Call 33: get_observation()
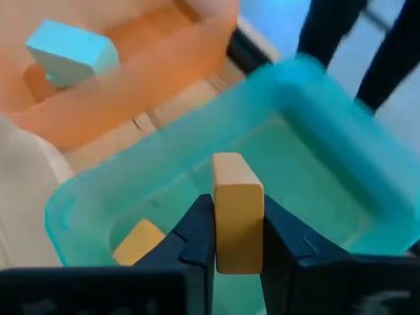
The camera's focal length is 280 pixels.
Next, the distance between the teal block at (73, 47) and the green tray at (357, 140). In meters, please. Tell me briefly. Estimated: 0.221 m.
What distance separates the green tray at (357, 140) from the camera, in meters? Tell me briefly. Maybe 0.191 m.
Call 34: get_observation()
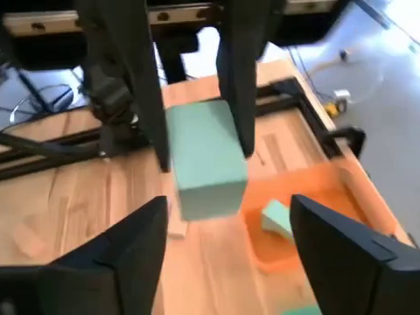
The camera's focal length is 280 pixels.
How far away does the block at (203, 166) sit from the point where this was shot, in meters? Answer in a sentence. I'd estimate 0.121 m.
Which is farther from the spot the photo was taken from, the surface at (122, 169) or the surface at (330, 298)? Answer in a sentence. That would be the surface at (122, 169).
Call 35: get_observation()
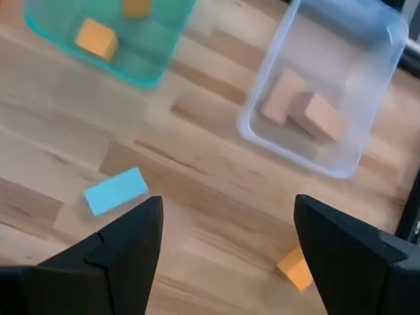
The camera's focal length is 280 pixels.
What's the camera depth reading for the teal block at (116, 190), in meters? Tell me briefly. 0.299 m.
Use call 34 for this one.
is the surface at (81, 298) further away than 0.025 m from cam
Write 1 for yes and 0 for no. 1
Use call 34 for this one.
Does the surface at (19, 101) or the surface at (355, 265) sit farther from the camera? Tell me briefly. The surface at (19, 101), by depth.
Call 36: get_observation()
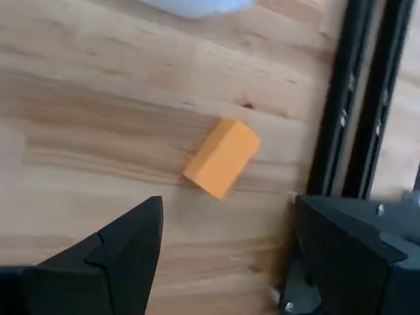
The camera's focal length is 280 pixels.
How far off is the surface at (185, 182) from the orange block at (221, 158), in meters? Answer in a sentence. It's about 0.044 m.
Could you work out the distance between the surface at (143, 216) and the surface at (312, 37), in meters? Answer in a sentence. The distance is about 0.269 m.
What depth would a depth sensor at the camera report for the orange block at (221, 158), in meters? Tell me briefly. Roughly 0.223 m from the viewpoint.
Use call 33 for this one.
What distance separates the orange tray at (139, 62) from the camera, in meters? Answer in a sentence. I'd estimate 0.196 m.
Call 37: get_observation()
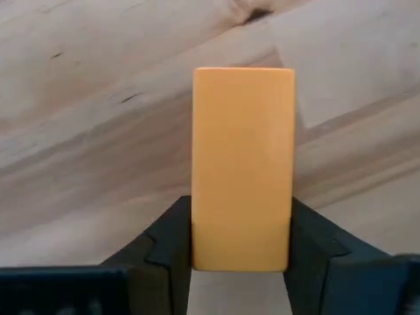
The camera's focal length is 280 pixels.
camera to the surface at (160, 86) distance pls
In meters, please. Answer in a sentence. The camera is 0.114 m from the surface at (160, 86).
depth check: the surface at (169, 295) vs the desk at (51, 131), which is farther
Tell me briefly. the desk at (51, 131)
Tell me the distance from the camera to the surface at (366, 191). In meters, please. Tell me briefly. Looks like 0.113 m.
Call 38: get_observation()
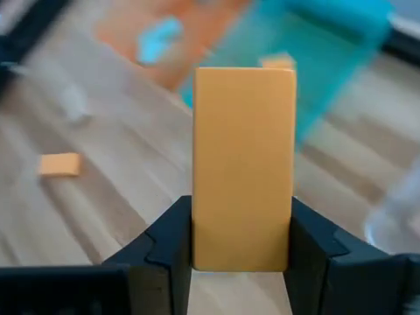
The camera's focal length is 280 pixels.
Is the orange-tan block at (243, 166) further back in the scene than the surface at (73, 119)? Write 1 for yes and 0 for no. 0
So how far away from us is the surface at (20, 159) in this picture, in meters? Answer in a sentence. I'd say 0.455 m.
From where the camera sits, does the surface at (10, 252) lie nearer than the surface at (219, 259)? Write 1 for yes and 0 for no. 0
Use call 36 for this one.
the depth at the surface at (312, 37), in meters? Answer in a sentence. The camera is 0.282 m from the surface at (312, 37).
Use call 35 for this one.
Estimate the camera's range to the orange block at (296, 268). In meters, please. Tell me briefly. Roughly 0.319 m.
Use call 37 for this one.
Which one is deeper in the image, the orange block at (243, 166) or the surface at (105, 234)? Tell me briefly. Farther: the surface at (105, 234)
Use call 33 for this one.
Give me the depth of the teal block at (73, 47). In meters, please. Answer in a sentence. The teal block at (73, 47) sits about 0.219 m away.
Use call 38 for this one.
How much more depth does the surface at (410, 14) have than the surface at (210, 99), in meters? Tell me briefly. 0.229 m farther.
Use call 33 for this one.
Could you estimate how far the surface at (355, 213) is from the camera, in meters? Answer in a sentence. The depth is 0.215 m.
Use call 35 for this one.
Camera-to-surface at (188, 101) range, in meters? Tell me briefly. Maybe 0.330 m.
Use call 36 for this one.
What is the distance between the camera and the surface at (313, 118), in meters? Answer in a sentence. Its depth is about 0.297 m.
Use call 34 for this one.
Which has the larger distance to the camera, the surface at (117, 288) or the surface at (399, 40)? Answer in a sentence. The surface at (399, 40) is further away.
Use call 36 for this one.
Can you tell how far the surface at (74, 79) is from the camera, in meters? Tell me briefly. 0.201 m, roughly.
